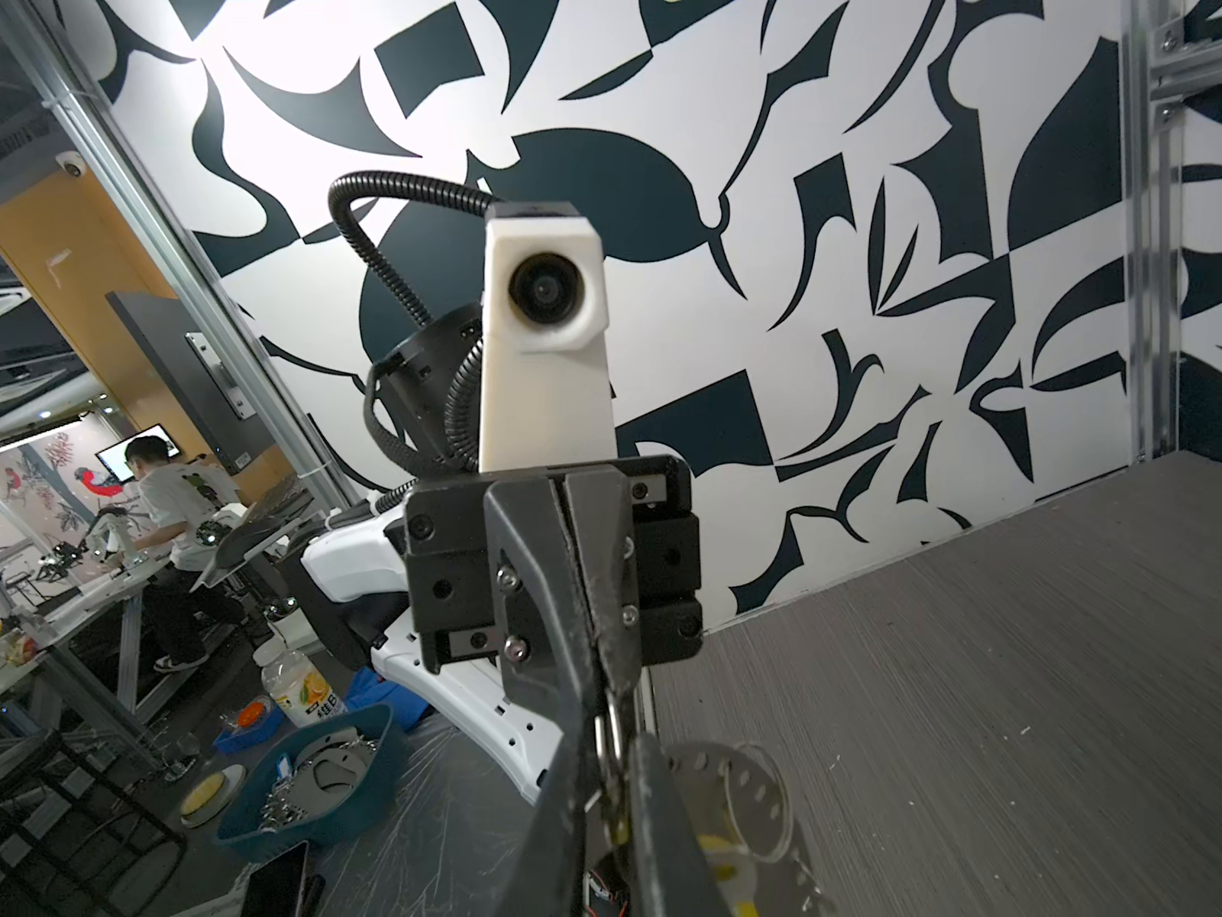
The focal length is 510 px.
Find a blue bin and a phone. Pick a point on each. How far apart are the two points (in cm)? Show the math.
Blue bin: pixel (360, 810), depth ≈ 65.2 cm
Phone: pixel (279, 883), depth ≈ 60.9 cm
Difference in the image plane ≈ 9.4 cm
Depth difference = 65.2 − 60.9 = 4.3 cm
Straight-line distance = √(difference in the image plane² + depth difference²) = √(9.4² + 4.3²) = 10.3 cm
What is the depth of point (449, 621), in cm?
17.2
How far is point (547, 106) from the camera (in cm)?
54.4
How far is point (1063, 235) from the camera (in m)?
0.606
